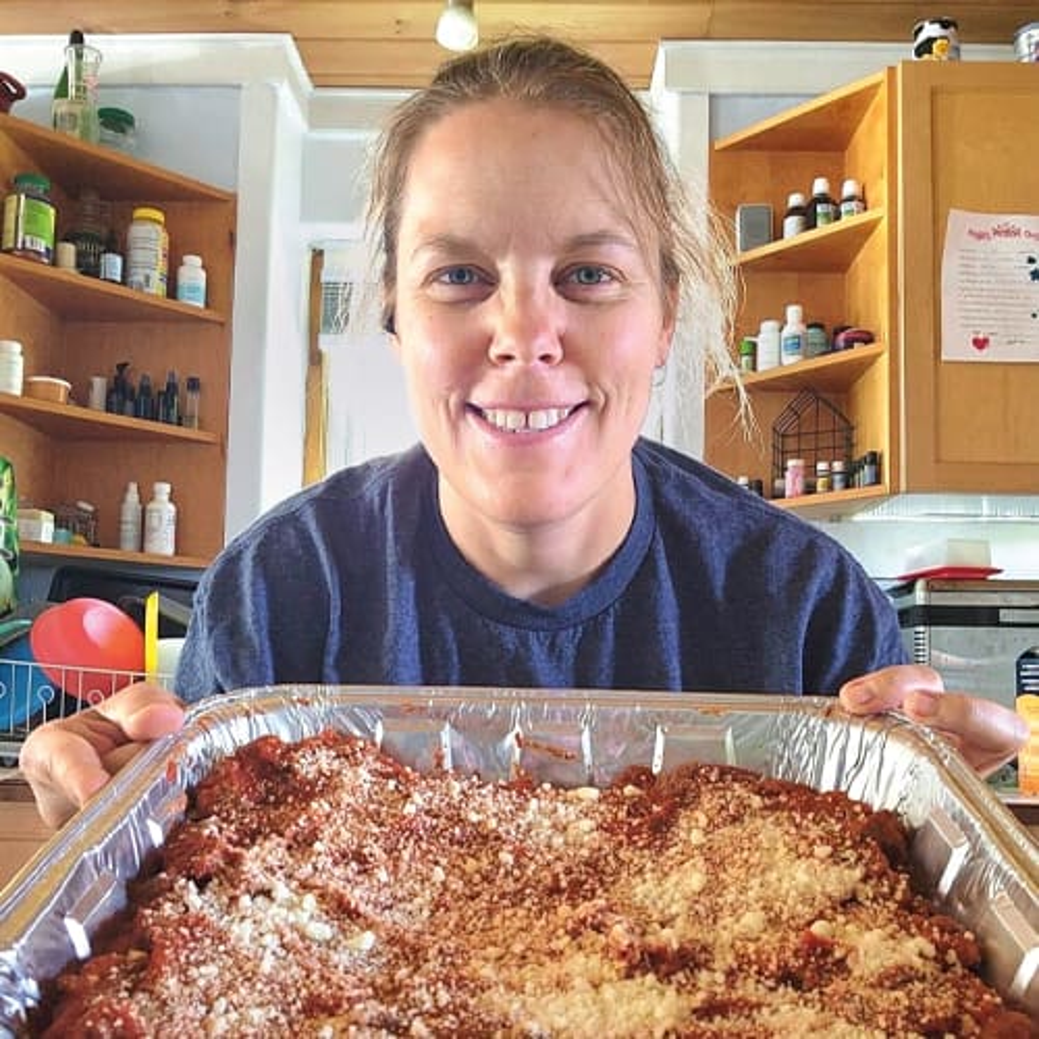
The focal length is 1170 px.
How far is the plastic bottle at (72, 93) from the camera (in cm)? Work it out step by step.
Opposite edges: (76, 29), (75, 137)
Physical size ~ 24.7 cm
Size in pixels = sqrt((76 - 75)**2 + (137 - 29)**2) = 108 px
Depth = focal length * physical size / size in pixels = 1170 * 24.7 / 108 = 267.6 cm
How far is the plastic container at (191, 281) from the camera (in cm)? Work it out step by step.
Opposite edges: (191, 254), (191, 306)
Physical size ~ 11.9 cm
Size in pixels = 306 - 254 = 52 px
Depth = focal length * physical size / size in pixels = 1170 * 11.9 / 52 = 267.8 cm
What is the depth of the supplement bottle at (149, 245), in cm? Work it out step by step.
Opposite edges: (148, 206), (146, 292)
Physical size ~ 19.6 cm
Size in pixels = sqrt((148 - 146)**2 + (292 - 206)**2) = 86 px
Depth = focal length * physical size / size in pixels = 1170 * 19.6 / 86 = 266.7 cm
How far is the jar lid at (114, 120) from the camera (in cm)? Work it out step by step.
Opposite edges: (98, 115), (135, 122)
Physical size ~ 8.9 cm
Size in pixels = sqrt((135 - 98)**2 + (122 - 115)**2) = 38 px
Depth = focal length * physical size / size in pixels = 1170 * 8.9 / 38 = 274.0 cm
